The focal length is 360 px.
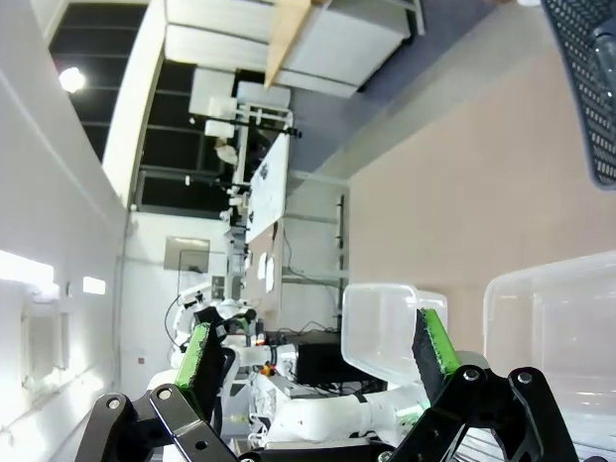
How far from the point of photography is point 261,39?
4.424 m

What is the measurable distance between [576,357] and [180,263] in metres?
5.348

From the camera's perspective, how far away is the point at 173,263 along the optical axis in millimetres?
5175

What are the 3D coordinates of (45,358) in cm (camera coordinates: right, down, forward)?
(-207.5, 99.2, 217.6)

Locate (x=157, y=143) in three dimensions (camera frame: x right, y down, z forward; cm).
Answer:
(-234.4, -137.8, 518.1)

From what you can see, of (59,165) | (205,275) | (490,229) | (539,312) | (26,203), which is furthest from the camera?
(205,275)

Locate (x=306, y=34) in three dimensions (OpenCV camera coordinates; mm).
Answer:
(-12, -1346, 2216)

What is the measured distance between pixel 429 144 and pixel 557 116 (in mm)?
371

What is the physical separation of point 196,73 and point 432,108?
461.0 cm

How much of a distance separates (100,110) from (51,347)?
3601 millimetres

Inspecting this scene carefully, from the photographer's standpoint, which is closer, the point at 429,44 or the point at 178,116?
the point at 429,44

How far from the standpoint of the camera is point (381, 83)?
101.18 inches

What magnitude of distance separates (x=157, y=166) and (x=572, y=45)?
5569 mm

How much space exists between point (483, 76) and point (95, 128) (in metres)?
4.950

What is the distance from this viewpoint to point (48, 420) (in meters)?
2.023

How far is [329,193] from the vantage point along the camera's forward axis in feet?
9.646

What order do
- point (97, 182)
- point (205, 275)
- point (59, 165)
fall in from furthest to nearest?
point (205, 275) → point (97, 182) → point (59, 165)

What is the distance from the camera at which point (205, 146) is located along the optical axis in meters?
5.411

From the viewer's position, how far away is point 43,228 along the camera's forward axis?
227.8 cm

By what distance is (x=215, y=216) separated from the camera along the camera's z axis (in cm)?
541.5

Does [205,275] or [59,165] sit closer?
[59,165]

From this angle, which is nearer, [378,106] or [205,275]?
[378,106]

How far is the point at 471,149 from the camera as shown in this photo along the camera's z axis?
0.677 m
